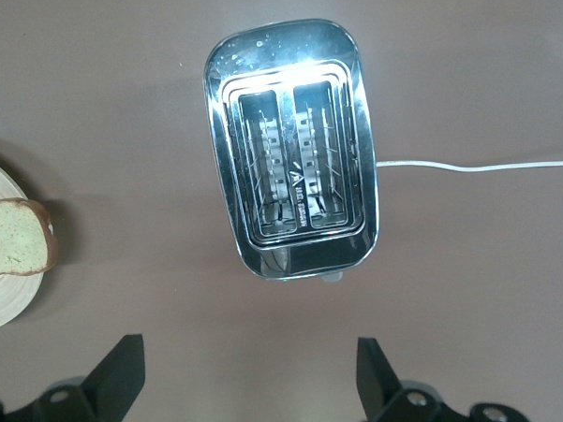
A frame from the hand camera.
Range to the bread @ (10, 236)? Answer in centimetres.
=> 49.7 centimetres
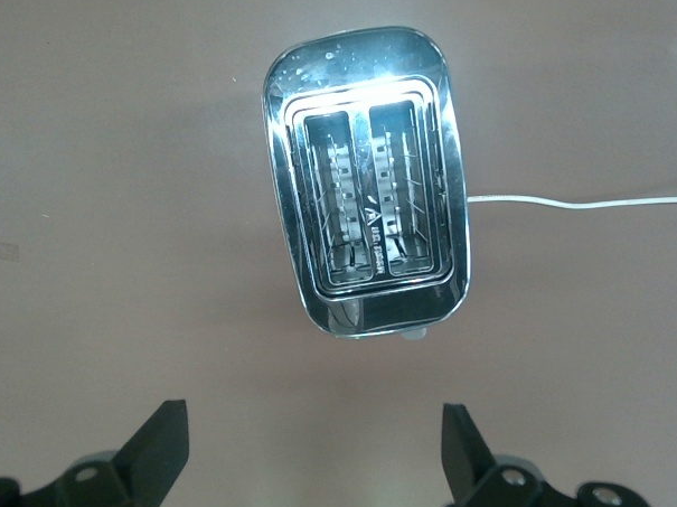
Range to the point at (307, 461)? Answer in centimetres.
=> 61.9 centimetres
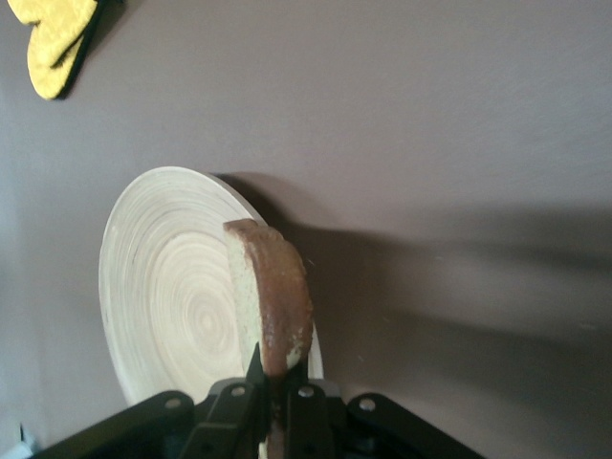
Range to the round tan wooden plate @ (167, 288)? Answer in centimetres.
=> 37.5 centimetres
